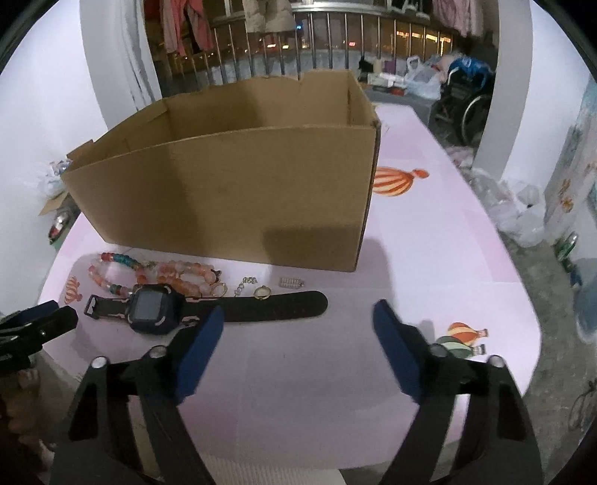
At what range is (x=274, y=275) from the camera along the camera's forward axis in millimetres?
181

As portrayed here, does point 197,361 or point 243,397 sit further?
point 243,397

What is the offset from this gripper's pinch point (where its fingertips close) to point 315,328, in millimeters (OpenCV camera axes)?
(13, 19, 22)

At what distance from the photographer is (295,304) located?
15.5 centimetres

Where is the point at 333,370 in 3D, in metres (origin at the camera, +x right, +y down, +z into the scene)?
(0.024, 0.079, 0.131)

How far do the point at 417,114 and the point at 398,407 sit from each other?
1108 millimetres

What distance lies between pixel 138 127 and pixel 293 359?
35.6cm

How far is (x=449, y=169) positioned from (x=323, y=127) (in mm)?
278

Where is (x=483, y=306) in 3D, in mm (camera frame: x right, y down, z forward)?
(156, 49, 139)

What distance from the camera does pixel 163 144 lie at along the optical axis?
0.104 metres

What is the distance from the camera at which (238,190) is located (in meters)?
0.127

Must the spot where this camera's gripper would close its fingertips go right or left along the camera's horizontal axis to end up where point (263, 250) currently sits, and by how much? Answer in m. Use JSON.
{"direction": "left", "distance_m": 0.025}

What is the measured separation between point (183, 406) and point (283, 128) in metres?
0.179

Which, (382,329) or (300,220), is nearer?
(382,329)

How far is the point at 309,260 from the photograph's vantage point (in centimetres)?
17.3

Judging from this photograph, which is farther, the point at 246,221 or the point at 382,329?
the point at 246,221

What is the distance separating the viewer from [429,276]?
16.6 centimetres

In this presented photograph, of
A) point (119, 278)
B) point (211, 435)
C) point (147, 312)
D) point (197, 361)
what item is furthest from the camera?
point (119, 278)

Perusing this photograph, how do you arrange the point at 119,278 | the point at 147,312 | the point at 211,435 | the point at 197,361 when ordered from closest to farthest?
the point at 197,361
the point at 211,435
the point at 147,312
the point at 119,278

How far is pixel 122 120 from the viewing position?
897 millimetres

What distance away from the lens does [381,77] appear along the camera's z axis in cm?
88.6

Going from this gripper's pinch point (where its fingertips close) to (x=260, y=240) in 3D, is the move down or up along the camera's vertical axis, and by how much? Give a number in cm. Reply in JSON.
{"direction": "up", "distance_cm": 4.1}

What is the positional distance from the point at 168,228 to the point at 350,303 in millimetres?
158

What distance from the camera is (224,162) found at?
112 mm

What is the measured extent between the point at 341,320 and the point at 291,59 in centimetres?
236.6

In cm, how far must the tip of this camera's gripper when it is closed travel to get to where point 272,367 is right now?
4.5

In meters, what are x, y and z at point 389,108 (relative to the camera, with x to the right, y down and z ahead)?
(0.217, -0.321, 0.428)
